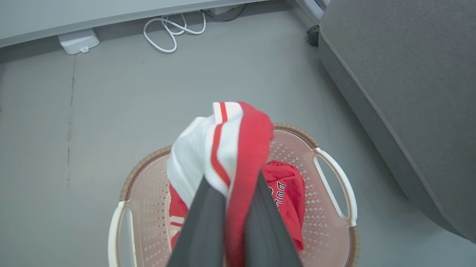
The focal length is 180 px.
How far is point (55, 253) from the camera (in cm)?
31.0
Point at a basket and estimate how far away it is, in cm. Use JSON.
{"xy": [329, 228], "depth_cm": 26.5}
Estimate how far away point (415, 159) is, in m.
0.311
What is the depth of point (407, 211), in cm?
39.8
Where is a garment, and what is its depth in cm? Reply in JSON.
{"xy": [286, 184], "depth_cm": 28.3}
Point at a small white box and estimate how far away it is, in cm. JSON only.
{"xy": [78, 41], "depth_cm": 48.0}
